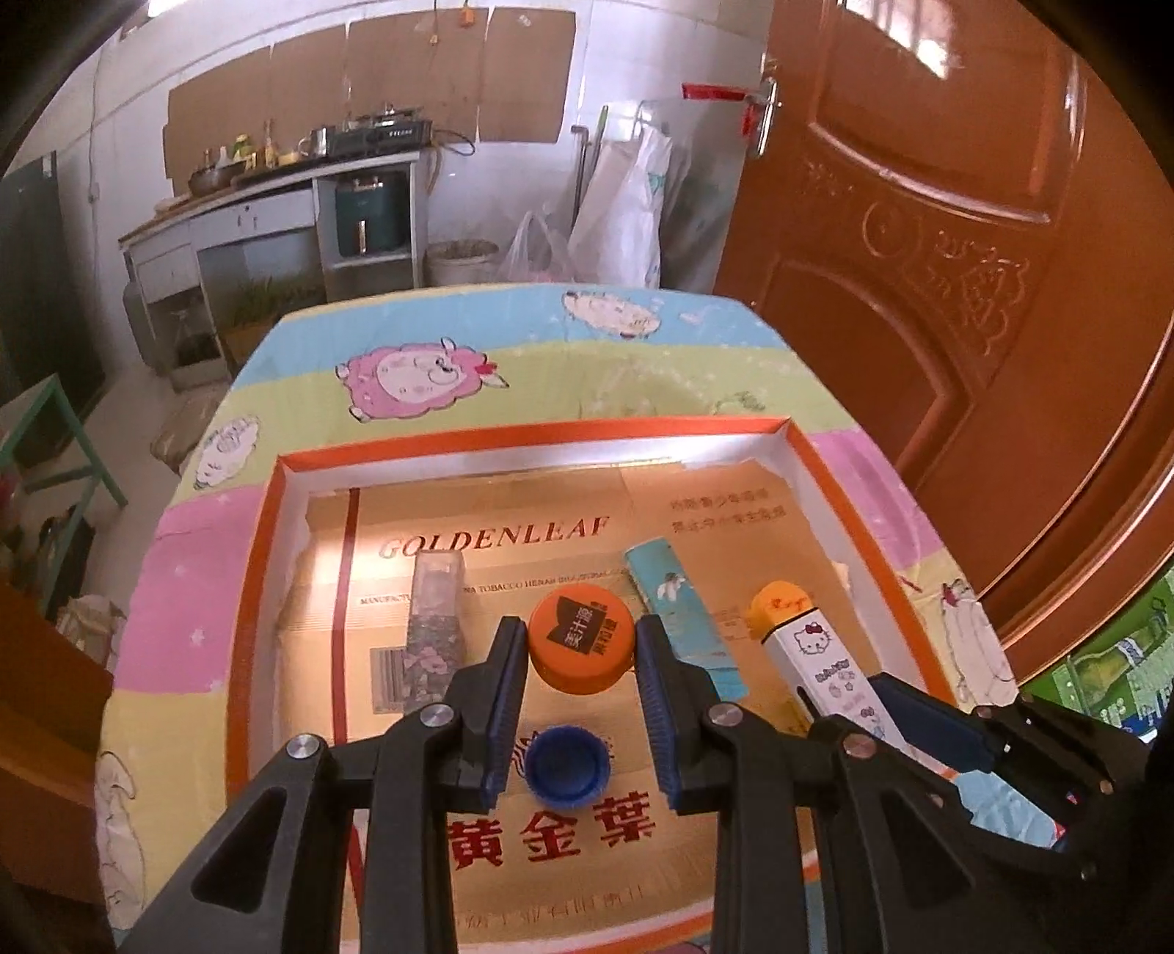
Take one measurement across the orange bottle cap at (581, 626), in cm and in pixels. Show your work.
Physical size: about 3.1 cm
Edge pixels: (581, 583), (581, 694)
Apparent size = 694 - 583 = 111 px
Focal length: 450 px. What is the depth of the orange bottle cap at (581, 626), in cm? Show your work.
Distance from the camera = focal length * physical size / apparent size = 450 * 3.1 / 111 = 12.6 cm
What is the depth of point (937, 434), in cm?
45.3
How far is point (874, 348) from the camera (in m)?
0.533
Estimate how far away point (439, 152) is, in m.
1.253
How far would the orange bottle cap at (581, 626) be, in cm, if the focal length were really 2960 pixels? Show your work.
Distance from the camera = focal length * physical size / apparent size = 2960 * 3.1 / 111 = 82.7 cm
